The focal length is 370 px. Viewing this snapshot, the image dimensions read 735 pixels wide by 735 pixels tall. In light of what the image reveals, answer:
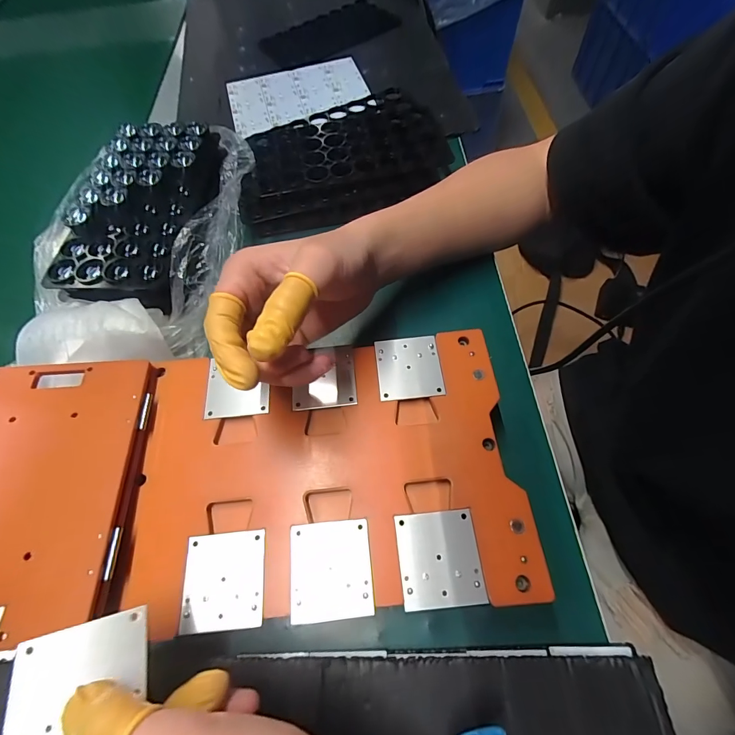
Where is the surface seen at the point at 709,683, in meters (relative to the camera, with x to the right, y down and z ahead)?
(0.301, 0.278, 0.324)

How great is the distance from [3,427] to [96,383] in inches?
2.11

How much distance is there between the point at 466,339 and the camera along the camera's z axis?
267mm

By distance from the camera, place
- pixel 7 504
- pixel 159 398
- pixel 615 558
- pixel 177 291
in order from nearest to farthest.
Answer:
pixel 7 504, pixel 159 398, pixel 177 291, pixel 615 558

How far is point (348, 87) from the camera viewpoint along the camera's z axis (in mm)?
469

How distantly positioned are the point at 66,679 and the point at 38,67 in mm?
1065

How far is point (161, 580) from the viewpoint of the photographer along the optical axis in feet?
0.67

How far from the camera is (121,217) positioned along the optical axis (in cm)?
30.9

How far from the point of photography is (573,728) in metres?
0.18

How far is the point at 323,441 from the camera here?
0.783 ft

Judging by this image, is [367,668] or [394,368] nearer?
[367,668]

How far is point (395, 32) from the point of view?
1.733 ft

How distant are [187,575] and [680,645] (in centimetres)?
43.5

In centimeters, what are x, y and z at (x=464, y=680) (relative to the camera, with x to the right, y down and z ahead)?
(5.1, 16.5, 19.4)

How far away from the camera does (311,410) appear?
250mm

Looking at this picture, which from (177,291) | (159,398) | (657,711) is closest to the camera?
(657,711)

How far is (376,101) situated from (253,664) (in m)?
0.51

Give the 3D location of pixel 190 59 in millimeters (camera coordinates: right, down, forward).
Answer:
(-339, -591, 707)

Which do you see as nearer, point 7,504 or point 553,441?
point 7,504

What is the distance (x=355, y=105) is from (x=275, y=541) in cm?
44.6

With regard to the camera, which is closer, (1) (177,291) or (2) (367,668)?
(2) (367,668)

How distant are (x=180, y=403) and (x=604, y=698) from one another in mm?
297

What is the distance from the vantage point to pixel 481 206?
0.29m
